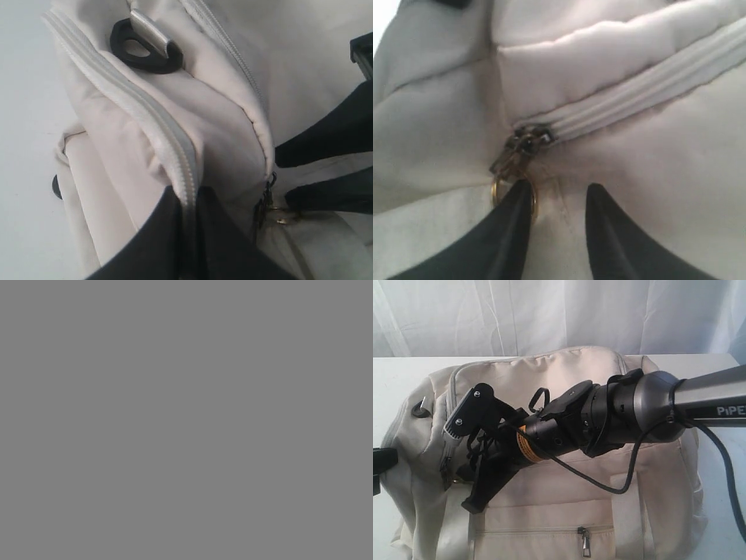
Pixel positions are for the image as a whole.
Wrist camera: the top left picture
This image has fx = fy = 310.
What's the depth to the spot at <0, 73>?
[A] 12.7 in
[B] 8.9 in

A

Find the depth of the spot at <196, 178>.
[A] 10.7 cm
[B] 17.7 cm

A

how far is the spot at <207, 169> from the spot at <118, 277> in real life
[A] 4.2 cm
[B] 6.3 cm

B

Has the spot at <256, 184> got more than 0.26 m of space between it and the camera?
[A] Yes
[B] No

B

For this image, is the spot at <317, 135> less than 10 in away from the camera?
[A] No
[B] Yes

B

